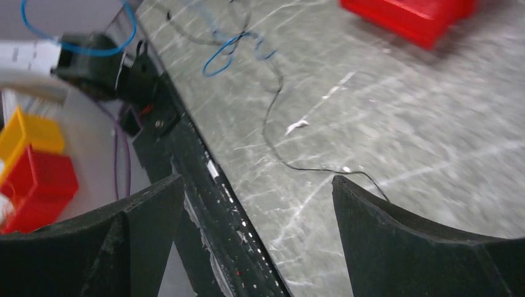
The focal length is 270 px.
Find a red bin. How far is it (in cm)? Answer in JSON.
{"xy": [39, 187], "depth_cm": 49.1}
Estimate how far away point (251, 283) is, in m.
0.322
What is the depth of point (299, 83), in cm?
35.1
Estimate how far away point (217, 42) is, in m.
0.448
